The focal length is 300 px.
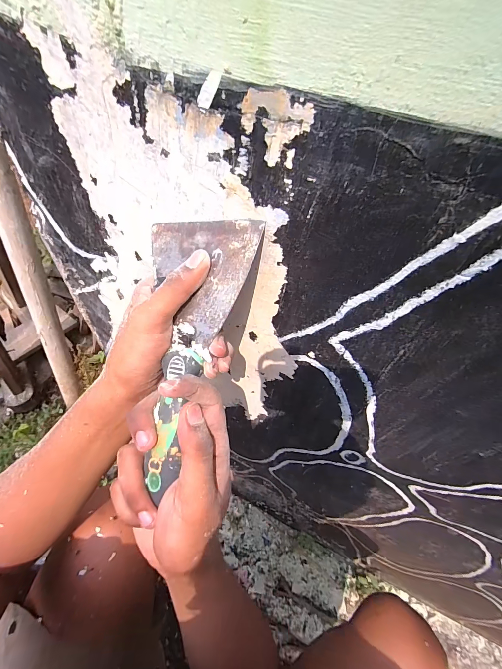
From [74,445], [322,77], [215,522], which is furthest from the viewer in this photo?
[74,445]

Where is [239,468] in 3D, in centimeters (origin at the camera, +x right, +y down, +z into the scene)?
(-2.2, 26.1, 58.5)

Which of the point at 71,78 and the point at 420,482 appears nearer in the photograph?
the point at 71,78

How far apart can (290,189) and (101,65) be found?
0.131m

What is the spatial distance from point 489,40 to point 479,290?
4.38 inches

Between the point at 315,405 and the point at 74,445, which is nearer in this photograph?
the point at 74,445

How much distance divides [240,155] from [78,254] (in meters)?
0.227

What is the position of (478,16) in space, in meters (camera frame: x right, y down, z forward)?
(0.081, -0.113, 0.106)

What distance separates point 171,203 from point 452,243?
0.608ft

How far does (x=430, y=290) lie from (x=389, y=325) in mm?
37

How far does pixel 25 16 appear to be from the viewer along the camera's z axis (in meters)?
0.172

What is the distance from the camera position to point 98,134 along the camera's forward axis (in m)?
0.208

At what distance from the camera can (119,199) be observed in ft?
0.794

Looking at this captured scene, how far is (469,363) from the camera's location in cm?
20.4

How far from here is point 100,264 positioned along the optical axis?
0.316 metres

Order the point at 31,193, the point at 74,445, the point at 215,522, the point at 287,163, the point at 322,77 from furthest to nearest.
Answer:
the point at 31,193
the point at 74,445
the point at 215,522
the point at 287,163
the point at 322,77

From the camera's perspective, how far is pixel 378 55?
0.124 m

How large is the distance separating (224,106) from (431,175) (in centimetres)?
11.4

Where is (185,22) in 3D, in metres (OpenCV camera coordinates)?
(-0.032, -0.151, 0.145)

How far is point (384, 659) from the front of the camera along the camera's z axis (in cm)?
30.5

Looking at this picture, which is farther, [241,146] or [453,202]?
[241,146]

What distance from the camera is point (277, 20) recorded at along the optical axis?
0.130 meters

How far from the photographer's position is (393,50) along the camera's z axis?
0.121m
